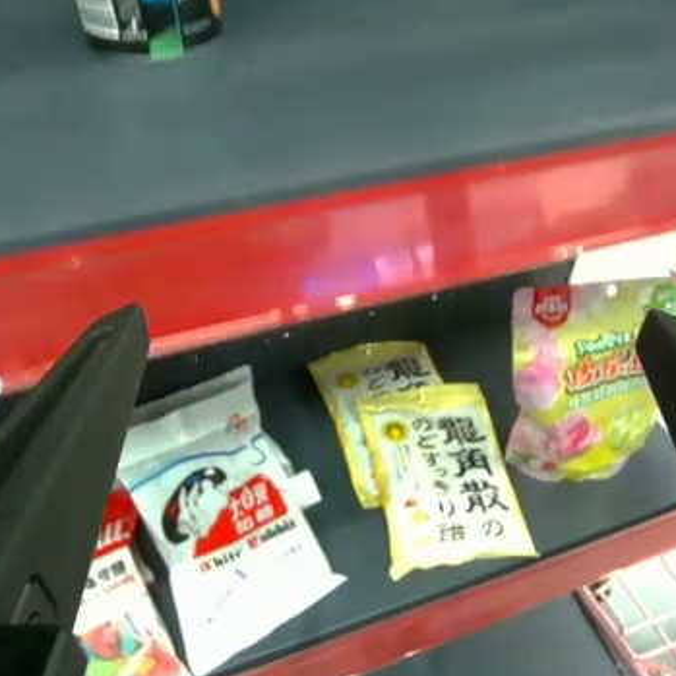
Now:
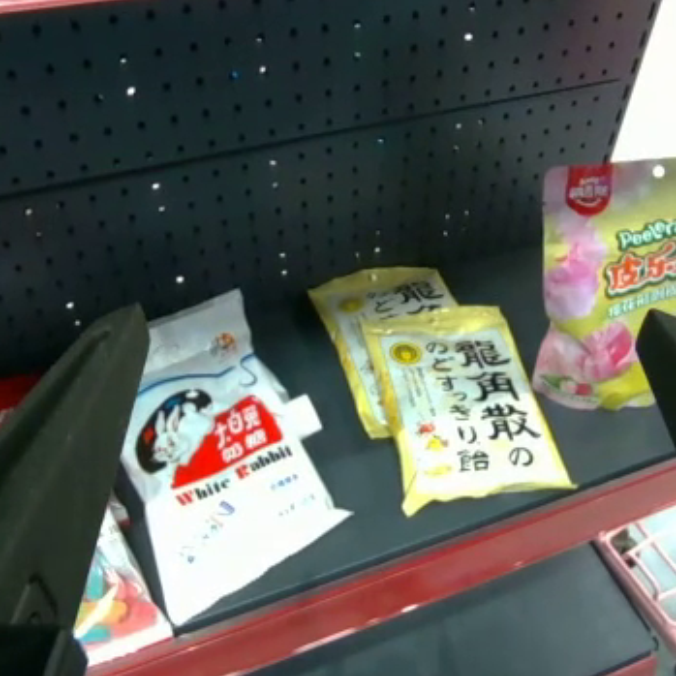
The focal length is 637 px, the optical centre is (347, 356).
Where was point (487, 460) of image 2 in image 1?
[462, 531]
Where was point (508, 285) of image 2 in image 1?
[489, 361]
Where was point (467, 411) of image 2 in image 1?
[447, 486]
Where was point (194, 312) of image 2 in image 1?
[210, 395]
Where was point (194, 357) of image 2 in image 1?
[211, 435]
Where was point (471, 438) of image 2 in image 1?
[450, 511]
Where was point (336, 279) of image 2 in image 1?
[333, 353]
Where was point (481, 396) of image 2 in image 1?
[459, 471]
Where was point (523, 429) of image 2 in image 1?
[495, 502]
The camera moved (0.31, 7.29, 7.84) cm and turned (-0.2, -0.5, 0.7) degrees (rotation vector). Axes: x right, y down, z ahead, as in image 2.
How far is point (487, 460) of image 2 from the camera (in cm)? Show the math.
In image 1: (462, 531)
Lens distortion: small
Without the rotation = (462, 531) rotated by (0.2, 0.5, -0.7) degrees = (470, 527)
Shift in y = 527 - 460 = 67 px
Pixels from centre = 527 - 356 = 171 px
Depth = (focal length × move down - pixels from centre × move ahead) / shift = (637 × 7.29 - 171 × 7.84) / 67 = (4643.73 - 1340.64) / 67 = 3303.09 / 67 = 49.3 cm
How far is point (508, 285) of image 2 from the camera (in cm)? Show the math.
In image 1: (489, 361)
Lens distortion: small
Without the rotation = (489, 361) rotated by (0.2, 0.5, -0.7) degrees = (495, 357)
Shift in y = 357 - 285 = 72 px
Pixels from centre = 357 - 356 = 1 px
Depth = (focal length × move down - pixels from centre × move ahead) / shift = (637 × 7.29 - 1 × 7.84) / 72 = (4643.73 - 7.84) / 72 = 4635.89 / 72 = 64.4 cm
